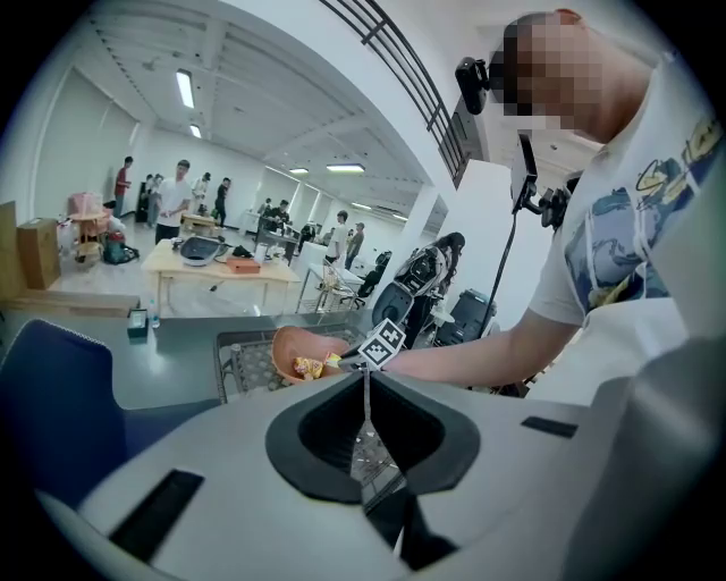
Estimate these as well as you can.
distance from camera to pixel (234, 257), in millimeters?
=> Its depth is about 1434 millimeters.
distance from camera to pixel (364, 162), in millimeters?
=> Its depth is about 3166 millimeters.
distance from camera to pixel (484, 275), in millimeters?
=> Its depth is about 2691 millimeters.
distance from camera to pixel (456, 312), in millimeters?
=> Its depth is about 2525 millimeters.
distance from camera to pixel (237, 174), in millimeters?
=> Its depth is about 4090 millimeters.
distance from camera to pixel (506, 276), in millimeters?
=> Its depth is about 2467 millimeters.
